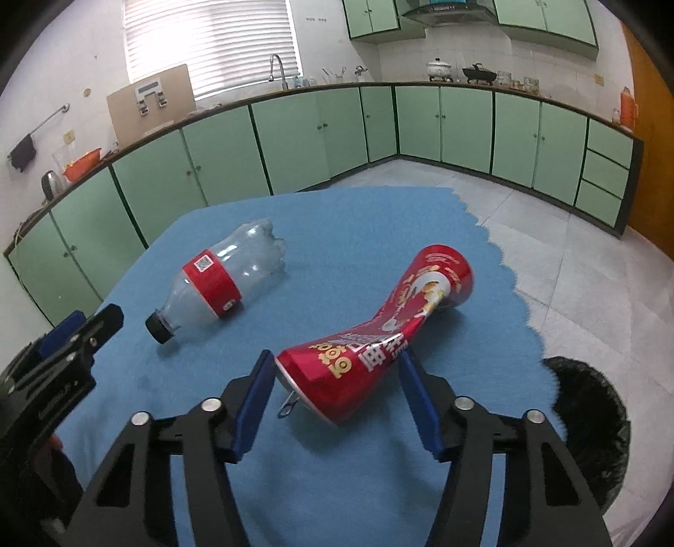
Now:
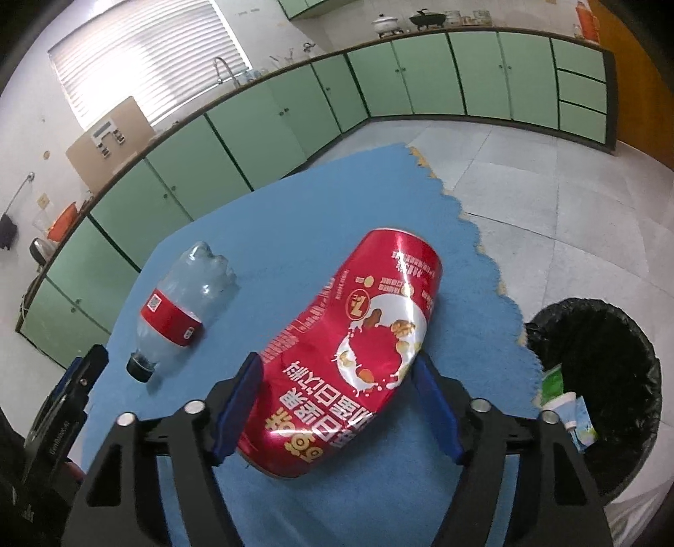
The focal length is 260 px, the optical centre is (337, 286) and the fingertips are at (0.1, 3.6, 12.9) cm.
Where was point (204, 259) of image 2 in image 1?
[264, 237]
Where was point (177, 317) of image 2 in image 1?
[226, 285]
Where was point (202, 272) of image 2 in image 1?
[261, 248]
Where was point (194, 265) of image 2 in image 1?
[255, 239]
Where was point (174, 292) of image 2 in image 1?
[227, 259]
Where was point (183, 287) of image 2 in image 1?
[239, 257]
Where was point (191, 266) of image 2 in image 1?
[252, 239]
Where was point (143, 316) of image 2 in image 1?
[186, 273]
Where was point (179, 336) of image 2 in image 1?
[219, 305]
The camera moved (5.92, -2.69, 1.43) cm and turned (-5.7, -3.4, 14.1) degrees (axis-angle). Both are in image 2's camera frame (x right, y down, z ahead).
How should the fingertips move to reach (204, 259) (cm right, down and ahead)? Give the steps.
Match in image 1: (264, 237)
Lens distortion: too large to triangulate
Estimated depth ~ 21.7 cm
Right of the camera ~ -12.4 cm
Down from the camera ~ -2.4 cm
From the fingertips = (right, down, depth) - fingertips = (-12.4, -2.4, 21.7) - (0.1, 3.6, 12.9) = (-12.5, -6.0, 8.8) cm
Is that point where the fingertips would close? no
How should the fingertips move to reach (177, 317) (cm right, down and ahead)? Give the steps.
Match in image 1: (226, 285)
Lens distortion: too large to triangulate
Estimated depth ~ 19.7 cm
Right of the camera ~ -14.2 cm
Down from the camera ~ 2.8 cm
From the fingertips = (right, down, depth) - fingertips = (-14.2, 2.8, 19.7) - (0.1, 3.6, 12.9) = (-14.3, -0.8, 6.8) cm
Is that point where the fingertips would close? no
